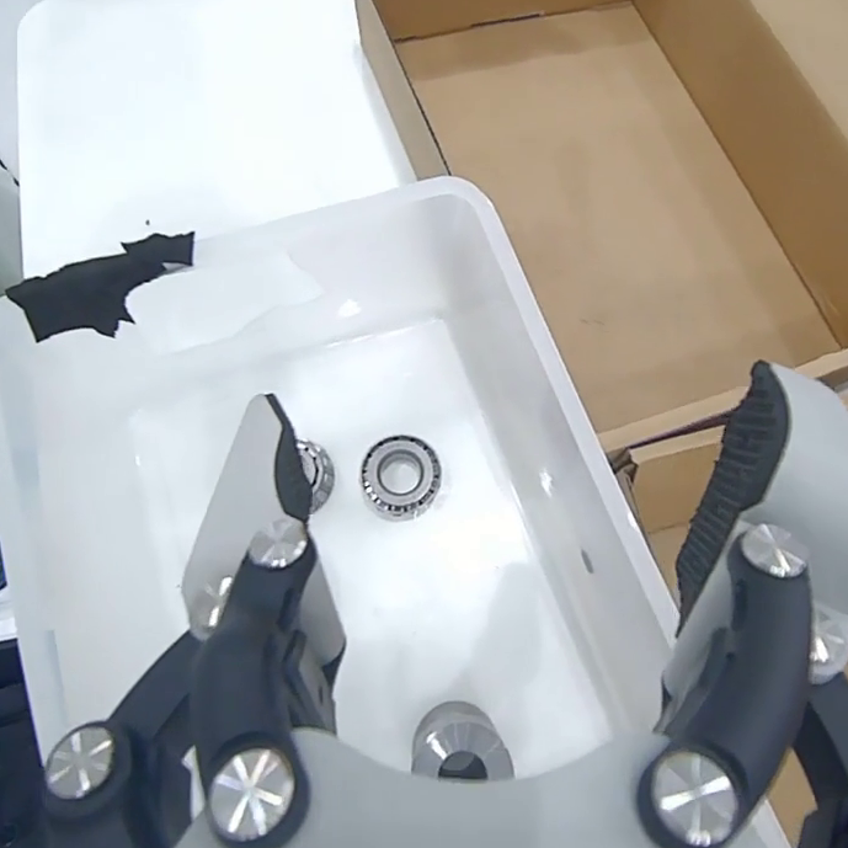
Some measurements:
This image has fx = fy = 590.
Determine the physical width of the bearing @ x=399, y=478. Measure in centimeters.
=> ~3.7 cm
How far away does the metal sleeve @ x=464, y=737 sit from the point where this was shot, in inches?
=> ~8.4 in
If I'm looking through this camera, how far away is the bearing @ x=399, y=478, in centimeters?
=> ~28.5 cm
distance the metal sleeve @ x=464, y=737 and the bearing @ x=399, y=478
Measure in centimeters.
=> ~11.8 cm
